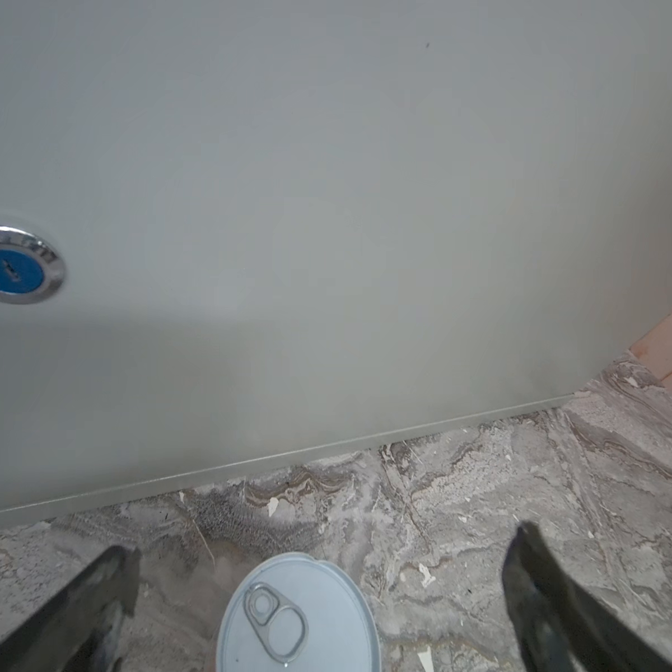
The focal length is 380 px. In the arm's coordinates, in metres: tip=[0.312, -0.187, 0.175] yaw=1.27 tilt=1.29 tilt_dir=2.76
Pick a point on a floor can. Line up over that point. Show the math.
Floor can: pixel (294, 617)
Spot straight below the gripper: (245, 654)
Error right in the image ≈ 0.021 m
Error up in the image ≈ 0.013 m
Image right, in the arm's axes = (cos(yaw), sin(yaw)) = (cos(1.27), sin(1.27)) = (0.296, 0.955)
Image up, in the arm's axes = (-sin(yaw), cos(yaw)) = (-0.955, 0.296)
Move = error right × image right + error up × image up = 0.021 × (0.296, 0.955) + 0.013 × (-0.955, 0.296) = (-0.006, 0.024) m
New position = tip + move = (0.312, -0.187) + (-0.006, 0.024) = (0.306, -0.163) m
Length of the move = √((-0.006)² + 0.024²) = 0.025 m
Lined up to begin with (within 0.02 m)? 0.025 ≥ 0.02, so no
